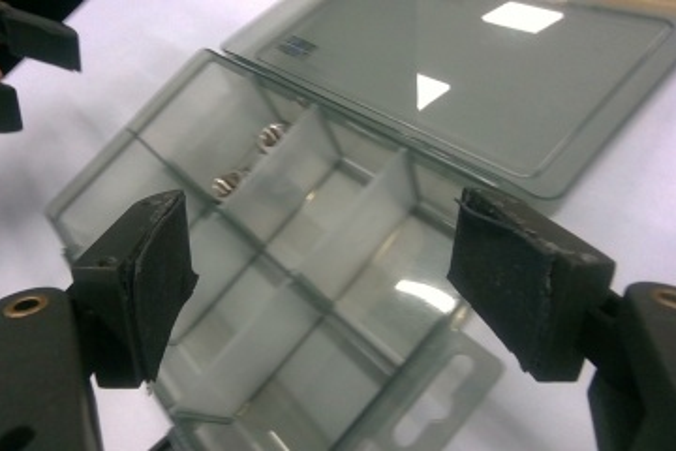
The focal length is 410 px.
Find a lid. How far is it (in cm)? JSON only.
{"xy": [507, 83], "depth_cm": 19.5}
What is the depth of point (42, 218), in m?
0.294
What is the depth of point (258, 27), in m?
0.298
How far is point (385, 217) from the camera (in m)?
0.171
